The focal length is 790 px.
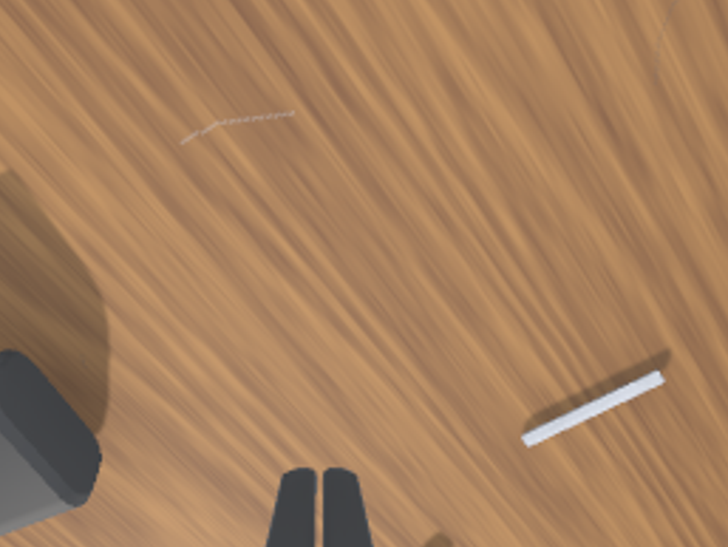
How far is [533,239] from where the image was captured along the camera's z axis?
197 millimetres

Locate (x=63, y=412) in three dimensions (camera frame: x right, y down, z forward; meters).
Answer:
(-0.082, 0.038, 0.214)

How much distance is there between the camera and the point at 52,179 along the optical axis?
0.184 meters

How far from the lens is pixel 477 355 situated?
0.215 m

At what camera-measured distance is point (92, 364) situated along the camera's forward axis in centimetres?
21.3

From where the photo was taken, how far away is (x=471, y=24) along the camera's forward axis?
0.552 ft

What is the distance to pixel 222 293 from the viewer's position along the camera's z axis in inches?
7.97

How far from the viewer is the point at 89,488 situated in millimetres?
212

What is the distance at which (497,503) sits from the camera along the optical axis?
24.5 centimetres

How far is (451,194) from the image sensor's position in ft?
0.622
